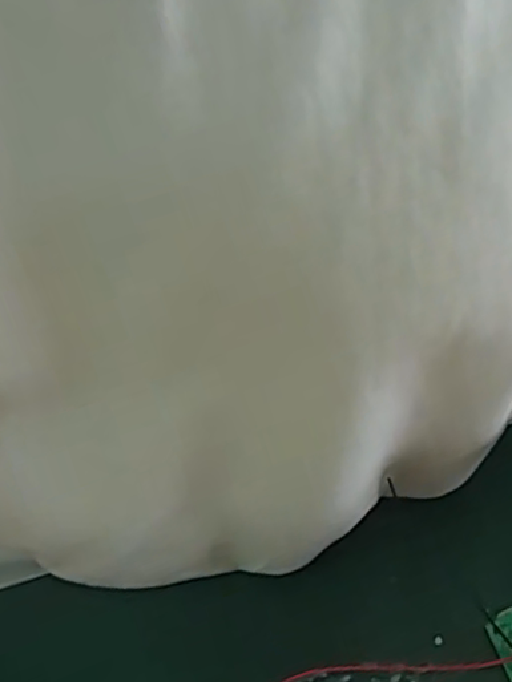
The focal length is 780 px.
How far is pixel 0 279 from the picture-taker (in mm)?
191

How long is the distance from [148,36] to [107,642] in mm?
253

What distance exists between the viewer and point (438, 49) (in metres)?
0.143

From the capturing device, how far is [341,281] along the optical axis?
0.174 metres

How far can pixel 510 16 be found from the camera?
140 millimetres

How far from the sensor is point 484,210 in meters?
0.162

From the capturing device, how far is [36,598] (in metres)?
0.331

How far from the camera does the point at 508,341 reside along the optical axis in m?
0.194

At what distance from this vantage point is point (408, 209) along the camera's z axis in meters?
0.161

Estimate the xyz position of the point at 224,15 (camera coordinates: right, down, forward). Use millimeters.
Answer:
(-5, -55, 143)

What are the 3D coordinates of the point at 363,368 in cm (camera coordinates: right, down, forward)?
(2.7, 0.8, 19.5)

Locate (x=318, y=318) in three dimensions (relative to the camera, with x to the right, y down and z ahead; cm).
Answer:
(1.5, -0.5, 18.4)

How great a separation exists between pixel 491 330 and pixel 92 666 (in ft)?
0.738

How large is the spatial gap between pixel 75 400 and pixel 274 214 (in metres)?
0.095

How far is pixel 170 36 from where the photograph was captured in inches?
5.77
